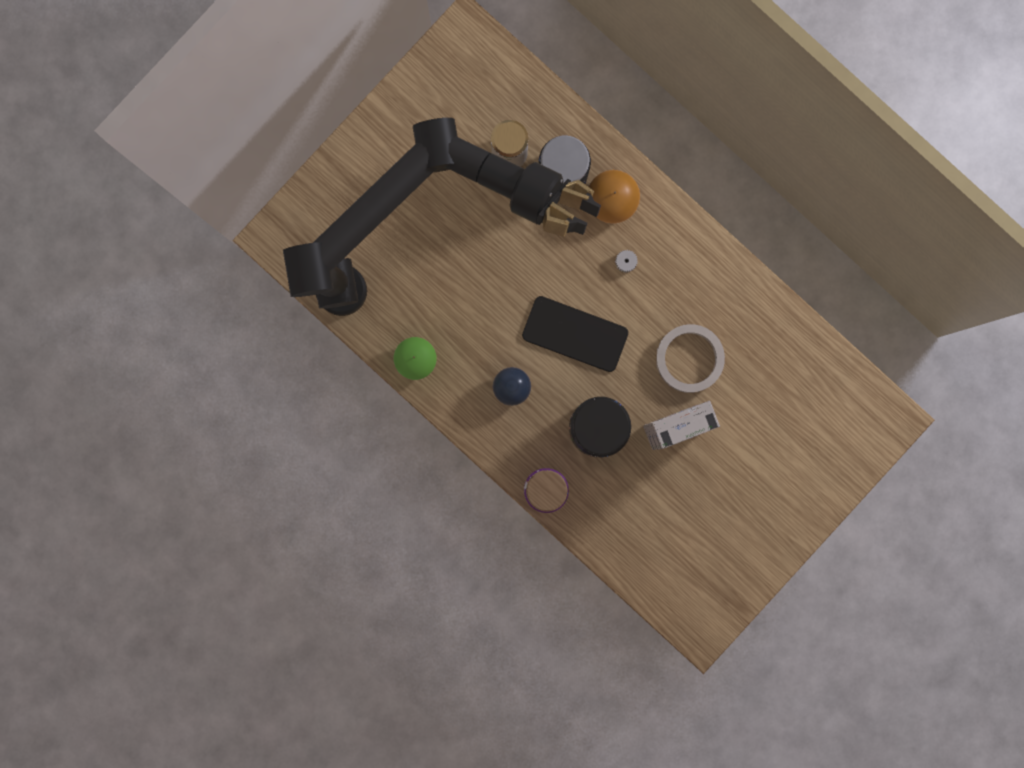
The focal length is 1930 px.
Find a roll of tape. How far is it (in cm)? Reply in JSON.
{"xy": [712, 342], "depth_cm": 283.2}
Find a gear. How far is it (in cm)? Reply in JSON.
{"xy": [624, 257], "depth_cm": 284.1}
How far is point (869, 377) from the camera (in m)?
2.855
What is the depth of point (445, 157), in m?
2.538
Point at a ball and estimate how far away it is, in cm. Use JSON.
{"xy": [511, 386], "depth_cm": 279.6}
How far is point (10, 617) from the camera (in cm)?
358.6
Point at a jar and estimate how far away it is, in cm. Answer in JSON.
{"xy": [546, 490], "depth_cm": 273.2}
